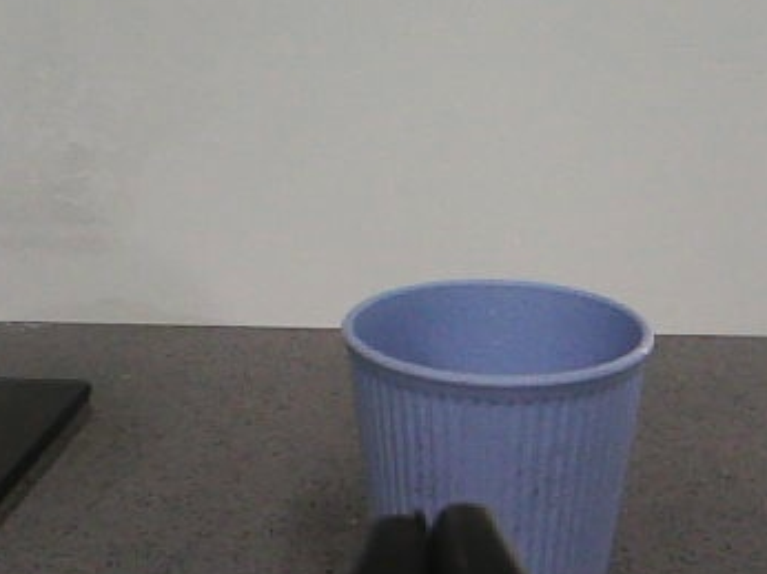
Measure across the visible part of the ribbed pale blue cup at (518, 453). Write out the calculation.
Actual size ≈ 7.0 cm
Opposite edges: (359, 422), (625, 475)
Apparent size = √((625 − 359)² + (475 − 422)²) = 271 px
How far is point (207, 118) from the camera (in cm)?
57.2
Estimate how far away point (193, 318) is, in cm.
60.8
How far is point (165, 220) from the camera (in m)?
0.591
